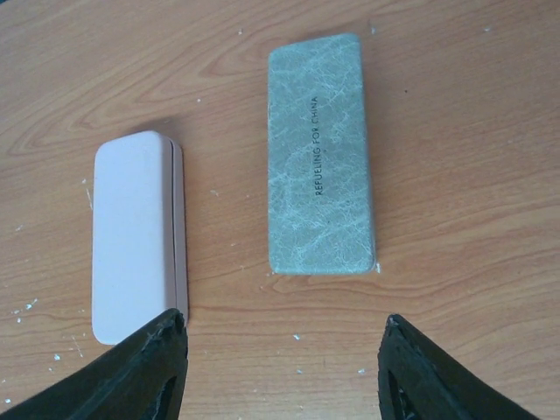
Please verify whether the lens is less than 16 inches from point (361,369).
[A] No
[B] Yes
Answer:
B
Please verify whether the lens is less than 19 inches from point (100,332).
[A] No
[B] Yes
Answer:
B
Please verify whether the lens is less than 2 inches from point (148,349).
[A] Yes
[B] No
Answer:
B
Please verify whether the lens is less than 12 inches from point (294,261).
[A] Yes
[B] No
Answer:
A
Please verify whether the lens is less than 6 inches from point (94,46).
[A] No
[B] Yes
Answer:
A
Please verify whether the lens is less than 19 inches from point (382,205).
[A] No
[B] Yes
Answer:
B
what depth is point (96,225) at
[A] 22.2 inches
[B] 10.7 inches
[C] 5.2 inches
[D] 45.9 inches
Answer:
B
